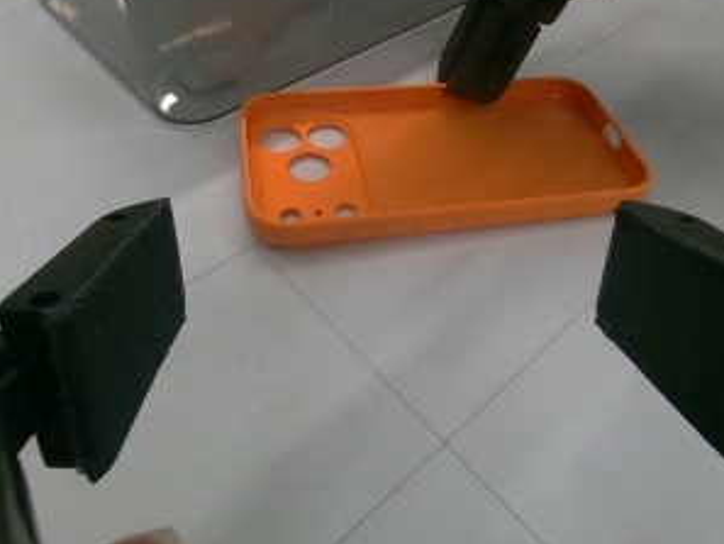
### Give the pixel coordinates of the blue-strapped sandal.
No blue-strapped sandal in this image.

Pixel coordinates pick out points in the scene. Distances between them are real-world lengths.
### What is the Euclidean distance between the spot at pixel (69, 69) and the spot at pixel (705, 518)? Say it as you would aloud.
Two hundred ninety-seven millimetres.

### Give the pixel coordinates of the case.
(440, 167)

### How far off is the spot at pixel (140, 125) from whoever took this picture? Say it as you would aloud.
Two hundred twenty-two millimetres.

